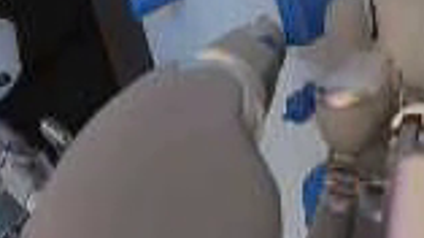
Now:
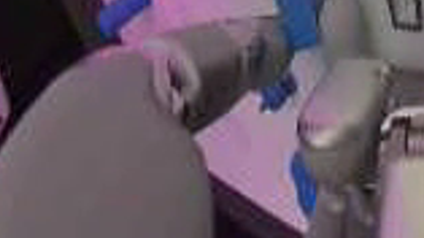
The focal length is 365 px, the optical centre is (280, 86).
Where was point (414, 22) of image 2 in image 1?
out of view
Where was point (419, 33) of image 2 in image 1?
out of view
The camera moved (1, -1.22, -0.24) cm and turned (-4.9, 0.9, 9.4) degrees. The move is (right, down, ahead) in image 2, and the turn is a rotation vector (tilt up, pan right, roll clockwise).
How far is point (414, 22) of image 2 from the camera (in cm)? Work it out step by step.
In image 1: out of view, so can't triangulate
Estimated depth ≈ 11.2 cm
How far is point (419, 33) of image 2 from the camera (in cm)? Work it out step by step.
In image 1: out of view, so can't triangulate
Estimated depth ≈ 11.3 cm
